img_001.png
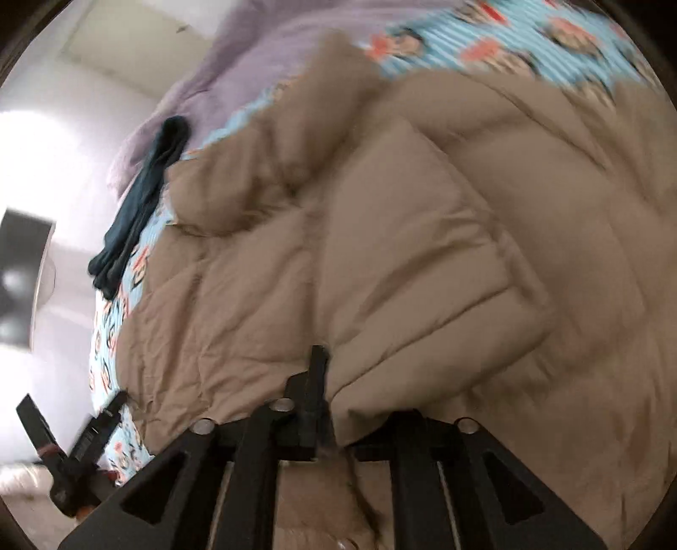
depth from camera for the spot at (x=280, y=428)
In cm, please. Approximately 7cm.
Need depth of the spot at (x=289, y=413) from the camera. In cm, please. I'd estimate 7cm.
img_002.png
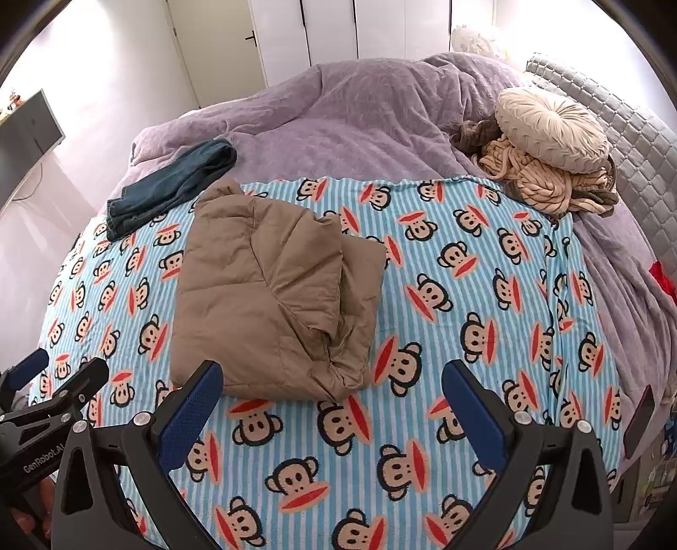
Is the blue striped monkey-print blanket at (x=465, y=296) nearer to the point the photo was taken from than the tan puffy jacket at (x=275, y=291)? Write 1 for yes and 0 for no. 0
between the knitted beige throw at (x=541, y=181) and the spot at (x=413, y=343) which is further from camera My answer is the knitted beige throw at (x=541, y=181).
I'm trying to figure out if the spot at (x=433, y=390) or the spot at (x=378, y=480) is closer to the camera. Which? That's the spot at (x=378, y=480).
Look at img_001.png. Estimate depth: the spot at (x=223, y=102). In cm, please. Looks like 34cm.
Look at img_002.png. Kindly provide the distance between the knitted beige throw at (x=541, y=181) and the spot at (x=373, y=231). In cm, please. Somewhere around 46cm.
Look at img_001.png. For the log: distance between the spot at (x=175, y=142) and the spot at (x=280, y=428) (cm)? Approximately 50cm.
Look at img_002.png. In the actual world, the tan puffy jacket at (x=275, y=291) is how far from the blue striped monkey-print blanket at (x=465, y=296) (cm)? I'd say 31cm.
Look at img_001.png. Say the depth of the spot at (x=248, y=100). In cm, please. Around 30cm.
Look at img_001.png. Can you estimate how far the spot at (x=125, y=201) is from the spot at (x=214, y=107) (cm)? Estimated: 32cm.
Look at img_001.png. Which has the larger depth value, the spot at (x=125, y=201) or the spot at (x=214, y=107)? The spot at (x=125, y=201) is deeper.
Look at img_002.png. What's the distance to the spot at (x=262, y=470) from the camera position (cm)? Close to 28cm.
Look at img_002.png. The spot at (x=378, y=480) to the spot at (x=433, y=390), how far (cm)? ~14cm
